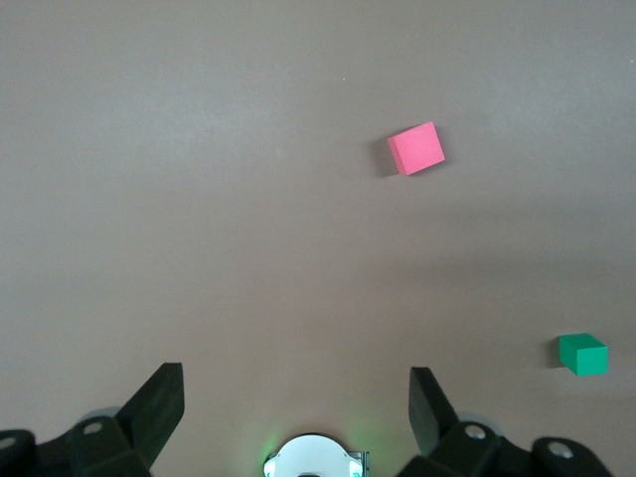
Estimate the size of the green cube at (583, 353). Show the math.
Physical size ~ 7.2 cm
Opposite edges: (583, 333), (583, 375)
Size in the image = 375 - 333 = 42 px
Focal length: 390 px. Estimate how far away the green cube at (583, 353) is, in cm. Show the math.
Distance from the camera = focal length * physical size / size in the image = 390 * 7.2 / 42 = 66.9 cm
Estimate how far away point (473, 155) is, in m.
0.613
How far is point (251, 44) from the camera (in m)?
0.586
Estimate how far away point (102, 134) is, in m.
0.621
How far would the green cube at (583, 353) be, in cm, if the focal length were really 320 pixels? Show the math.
Distance from the camera = focal length * physical size / size in the image = 320 * 7.2 / 42 = 54.9 cm
